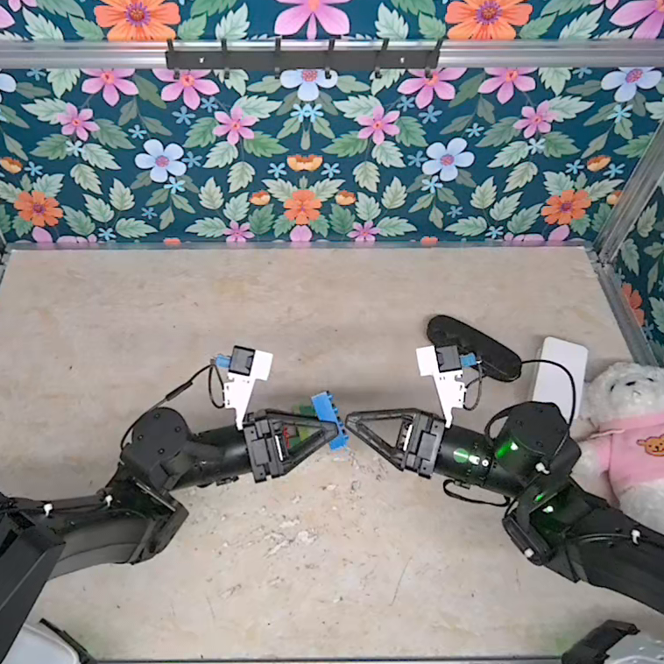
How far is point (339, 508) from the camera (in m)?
0.91
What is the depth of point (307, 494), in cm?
91.8
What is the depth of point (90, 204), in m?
1.19
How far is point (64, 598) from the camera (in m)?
0.84
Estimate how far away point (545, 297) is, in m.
1.15
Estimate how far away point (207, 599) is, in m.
0.83
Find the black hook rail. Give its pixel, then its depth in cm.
(226, 60), 93.7 cm
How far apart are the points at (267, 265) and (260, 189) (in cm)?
14.0
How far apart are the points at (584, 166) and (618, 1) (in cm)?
29.4
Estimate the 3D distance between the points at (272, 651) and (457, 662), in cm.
22.7
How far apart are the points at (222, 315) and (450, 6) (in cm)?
60.0
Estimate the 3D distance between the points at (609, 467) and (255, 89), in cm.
76.2
